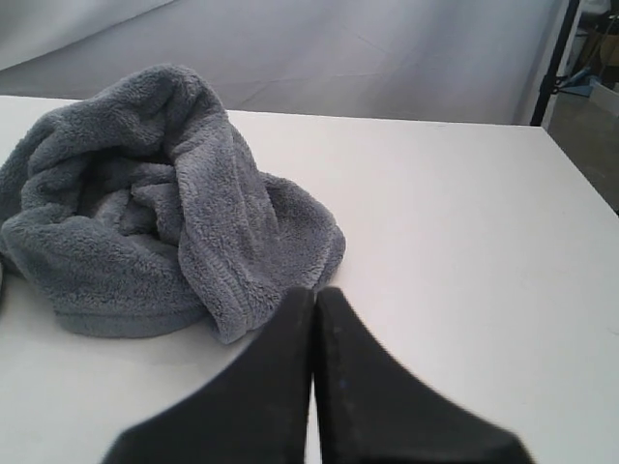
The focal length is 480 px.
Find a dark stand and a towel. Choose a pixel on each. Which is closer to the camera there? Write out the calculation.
Dark stand: at (553, 60), depth ≈ 103.9 cm
Towel: at (146, 203), depth ≈ 37.7 cm
Compare the depths: 37.7 < 103.9
Closer to the camera: towel
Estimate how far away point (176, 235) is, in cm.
34.4
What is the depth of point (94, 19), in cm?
107.0
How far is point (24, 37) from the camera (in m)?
1.097
